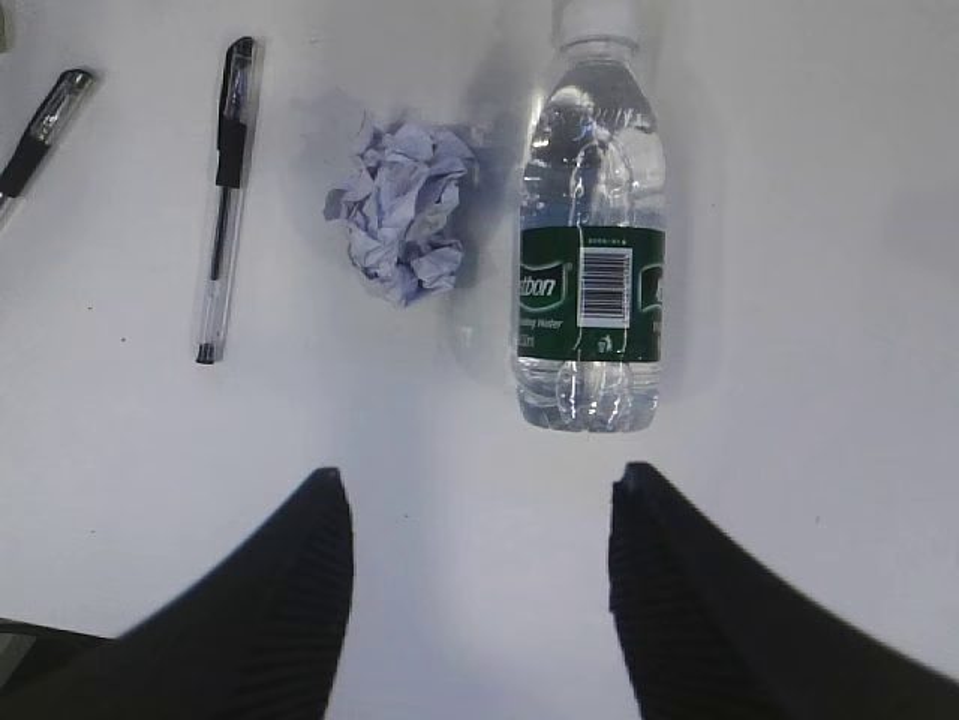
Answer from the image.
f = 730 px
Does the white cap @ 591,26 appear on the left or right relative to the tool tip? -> I'm going with right.
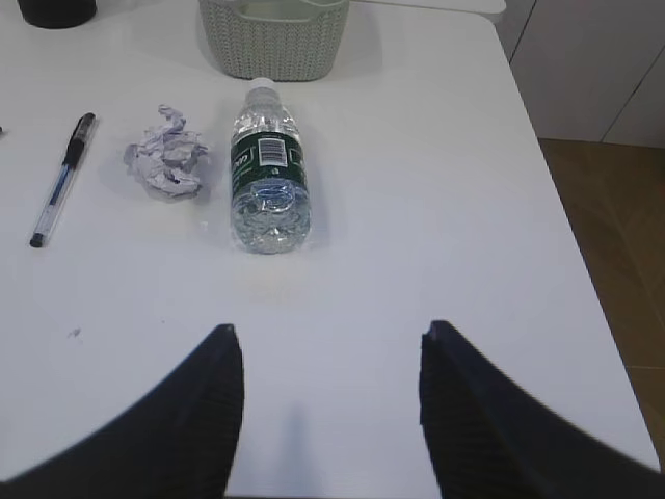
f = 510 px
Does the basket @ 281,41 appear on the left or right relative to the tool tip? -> I'm going with left.
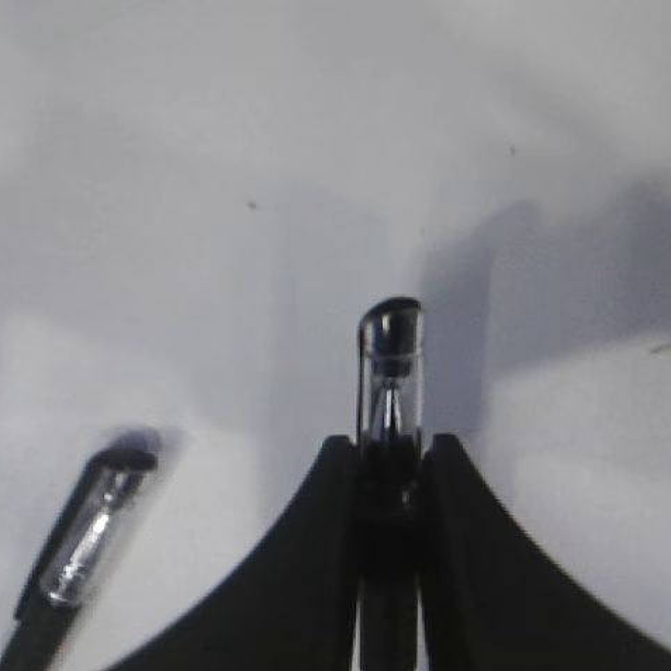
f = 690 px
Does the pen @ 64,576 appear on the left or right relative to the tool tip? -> I'm going with left.
